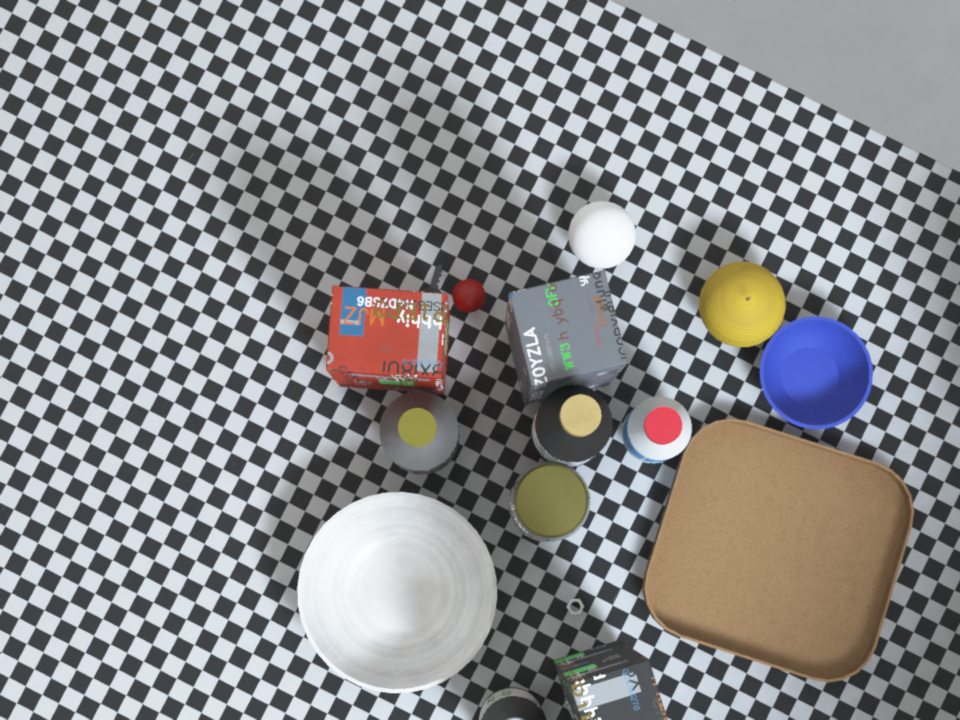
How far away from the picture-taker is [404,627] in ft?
5.370

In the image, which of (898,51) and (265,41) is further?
(898,51)

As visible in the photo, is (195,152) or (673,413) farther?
(195,152)

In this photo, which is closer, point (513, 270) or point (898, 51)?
point (513, 270)

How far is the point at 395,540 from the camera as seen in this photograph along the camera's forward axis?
64.66 inches

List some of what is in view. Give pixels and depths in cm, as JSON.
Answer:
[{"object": "bowl", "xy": [816, 372], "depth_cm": 165.9}, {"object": "bottle", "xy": [656, 429], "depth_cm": 155.3}]

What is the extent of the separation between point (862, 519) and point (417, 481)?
14.89 inches

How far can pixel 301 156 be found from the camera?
167.9cm

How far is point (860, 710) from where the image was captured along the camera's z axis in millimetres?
1635

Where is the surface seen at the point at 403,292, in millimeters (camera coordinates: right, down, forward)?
(-59, -52, 1505)

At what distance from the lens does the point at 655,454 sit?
1578mm

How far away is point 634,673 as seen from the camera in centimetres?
135.9

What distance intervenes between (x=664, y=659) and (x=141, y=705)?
44.1 cm

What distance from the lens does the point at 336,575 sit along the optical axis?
163.2 centimetres

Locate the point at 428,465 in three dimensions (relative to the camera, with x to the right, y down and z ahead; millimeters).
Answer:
(-41, 84, 1552)

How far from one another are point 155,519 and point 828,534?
0.570 metres

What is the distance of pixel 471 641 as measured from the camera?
1.602 meters

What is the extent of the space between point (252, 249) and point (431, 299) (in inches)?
9.25
